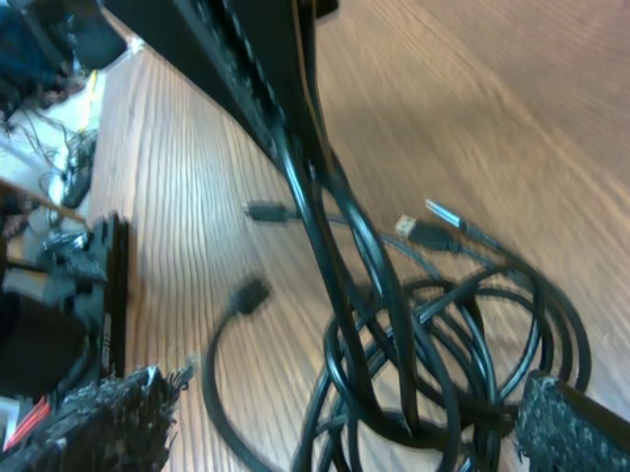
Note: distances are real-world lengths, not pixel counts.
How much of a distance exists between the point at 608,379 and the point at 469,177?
153 mm

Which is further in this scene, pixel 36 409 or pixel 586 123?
pixel 36 409

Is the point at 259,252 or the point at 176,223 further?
the point at 176,223

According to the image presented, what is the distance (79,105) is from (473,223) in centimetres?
342.4

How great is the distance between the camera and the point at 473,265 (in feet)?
0.846

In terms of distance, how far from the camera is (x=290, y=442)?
0.251 metres

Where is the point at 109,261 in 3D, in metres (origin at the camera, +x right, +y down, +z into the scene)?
(-0.176, 0.022, 0.384)

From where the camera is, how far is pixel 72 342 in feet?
1.018

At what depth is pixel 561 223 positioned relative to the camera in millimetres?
246

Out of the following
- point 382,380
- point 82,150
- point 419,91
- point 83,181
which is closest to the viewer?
point 382,380

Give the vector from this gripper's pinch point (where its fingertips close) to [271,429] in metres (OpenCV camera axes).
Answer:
(-0.034, 0.083, 0.166)

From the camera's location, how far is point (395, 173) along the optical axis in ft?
1.071

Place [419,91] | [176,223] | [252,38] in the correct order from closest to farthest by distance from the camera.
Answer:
[252,38] → [419,91] → [176,223]

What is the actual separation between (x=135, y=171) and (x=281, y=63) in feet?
1.421

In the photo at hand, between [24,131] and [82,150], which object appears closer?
[82,150]

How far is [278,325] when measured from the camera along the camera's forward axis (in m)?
0.299

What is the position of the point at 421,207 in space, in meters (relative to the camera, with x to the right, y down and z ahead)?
(0.077, -0.020, 0.298)

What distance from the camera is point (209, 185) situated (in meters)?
0.423

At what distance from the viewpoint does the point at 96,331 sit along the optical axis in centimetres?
33.1

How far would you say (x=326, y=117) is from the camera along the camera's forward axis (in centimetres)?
40.2

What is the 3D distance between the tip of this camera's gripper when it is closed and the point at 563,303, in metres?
0.181

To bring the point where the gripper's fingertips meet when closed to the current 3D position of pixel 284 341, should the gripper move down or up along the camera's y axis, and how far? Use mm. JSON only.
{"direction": "down", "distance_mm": 37}

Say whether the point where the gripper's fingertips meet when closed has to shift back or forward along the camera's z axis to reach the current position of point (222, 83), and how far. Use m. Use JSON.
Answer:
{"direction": "forward", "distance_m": 0.023}

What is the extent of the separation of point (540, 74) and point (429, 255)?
17.6cm

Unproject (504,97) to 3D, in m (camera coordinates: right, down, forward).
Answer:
(0.148, -0.108, 0.319)

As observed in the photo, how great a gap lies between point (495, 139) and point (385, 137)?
0.091 m

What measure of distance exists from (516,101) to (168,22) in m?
0.283
